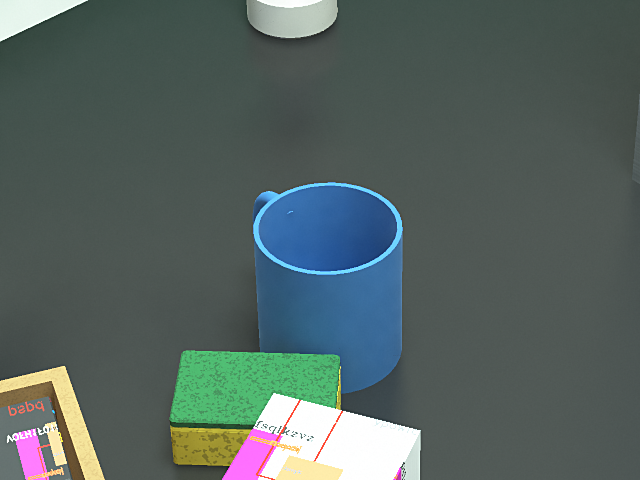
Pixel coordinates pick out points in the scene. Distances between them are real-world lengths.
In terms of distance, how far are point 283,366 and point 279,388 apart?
0.019 meters

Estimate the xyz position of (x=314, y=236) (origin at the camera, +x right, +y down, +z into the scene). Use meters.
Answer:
(-0.003, -0.002, 1.235)

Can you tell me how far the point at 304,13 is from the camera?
1.497 meters

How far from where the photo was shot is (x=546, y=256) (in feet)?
4.273

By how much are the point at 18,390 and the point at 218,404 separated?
0.117 meters

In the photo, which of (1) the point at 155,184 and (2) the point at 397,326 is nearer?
(2) the point at 397,326

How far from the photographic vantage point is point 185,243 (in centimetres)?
132.2

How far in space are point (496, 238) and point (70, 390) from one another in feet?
1.132

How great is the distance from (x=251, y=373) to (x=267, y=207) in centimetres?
10.3

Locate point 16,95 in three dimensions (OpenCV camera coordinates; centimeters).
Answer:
(-22.3, -10.6, 146.3)

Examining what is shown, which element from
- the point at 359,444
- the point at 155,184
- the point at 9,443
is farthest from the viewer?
the point at 155,184

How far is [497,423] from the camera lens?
1181 mm

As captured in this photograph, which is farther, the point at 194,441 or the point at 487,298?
the point at 487,298

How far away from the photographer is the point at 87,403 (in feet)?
3.946

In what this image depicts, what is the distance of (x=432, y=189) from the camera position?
53.63 inches

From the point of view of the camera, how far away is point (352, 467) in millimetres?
868

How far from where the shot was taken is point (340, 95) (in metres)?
1.454
